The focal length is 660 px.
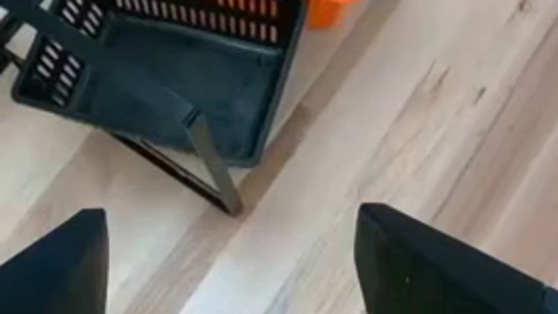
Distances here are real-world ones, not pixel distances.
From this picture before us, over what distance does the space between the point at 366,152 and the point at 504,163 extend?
0.09 meters

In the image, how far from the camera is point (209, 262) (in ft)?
1.43

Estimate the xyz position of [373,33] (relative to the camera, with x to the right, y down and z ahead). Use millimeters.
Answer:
(66, -90, 490)

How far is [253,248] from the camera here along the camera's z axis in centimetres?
44.0

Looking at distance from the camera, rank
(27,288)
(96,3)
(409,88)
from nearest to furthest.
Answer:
(27,288) → (96,3) → (409,88)

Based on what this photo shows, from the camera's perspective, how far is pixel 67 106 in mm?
421

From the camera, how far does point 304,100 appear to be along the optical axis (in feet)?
1.56

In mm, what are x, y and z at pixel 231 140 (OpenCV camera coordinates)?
(-32, -10, 420)

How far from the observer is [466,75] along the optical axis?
1.566 feet

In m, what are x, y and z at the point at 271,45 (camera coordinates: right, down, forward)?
(-0.006, -0.073, 0.434)

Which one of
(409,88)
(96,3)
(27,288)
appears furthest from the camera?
(409,88)

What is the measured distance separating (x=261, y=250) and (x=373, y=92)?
13.6cm

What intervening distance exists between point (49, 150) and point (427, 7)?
29.7 cm

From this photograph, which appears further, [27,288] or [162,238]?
[162,238]

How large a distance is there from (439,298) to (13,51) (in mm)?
429

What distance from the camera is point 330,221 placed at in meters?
0.45

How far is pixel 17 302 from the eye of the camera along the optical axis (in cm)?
6.9

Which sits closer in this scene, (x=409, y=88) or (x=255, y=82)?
(x=255, y=82)

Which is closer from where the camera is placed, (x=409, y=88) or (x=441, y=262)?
(x=441, y=262)

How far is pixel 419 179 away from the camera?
1.487 ft

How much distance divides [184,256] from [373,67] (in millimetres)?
188

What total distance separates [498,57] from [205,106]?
0.21 meters

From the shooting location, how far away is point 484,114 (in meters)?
0.47
